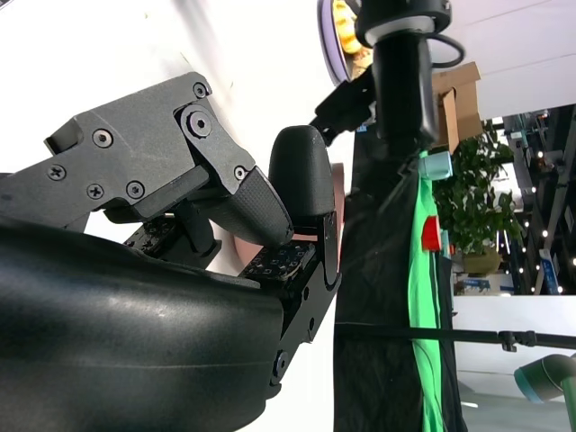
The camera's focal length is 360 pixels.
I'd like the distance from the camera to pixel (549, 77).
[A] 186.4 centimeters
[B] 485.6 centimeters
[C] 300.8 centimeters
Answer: [A]
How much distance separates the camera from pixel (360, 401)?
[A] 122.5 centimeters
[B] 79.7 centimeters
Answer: [B]
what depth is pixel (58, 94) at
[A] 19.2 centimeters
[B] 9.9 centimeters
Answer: [A]
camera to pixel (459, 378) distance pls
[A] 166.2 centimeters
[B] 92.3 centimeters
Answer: [A]
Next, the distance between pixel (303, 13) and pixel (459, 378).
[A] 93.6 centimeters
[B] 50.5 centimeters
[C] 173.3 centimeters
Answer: [C]
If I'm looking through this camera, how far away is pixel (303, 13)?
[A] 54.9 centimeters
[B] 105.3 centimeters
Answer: [A]
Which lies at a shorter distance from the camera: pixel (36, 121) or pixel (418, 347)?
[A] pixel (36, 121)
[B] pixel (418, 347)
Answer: [A]
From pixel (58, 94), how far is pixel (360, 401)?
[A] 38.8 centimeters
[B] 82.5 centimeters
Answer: [B]
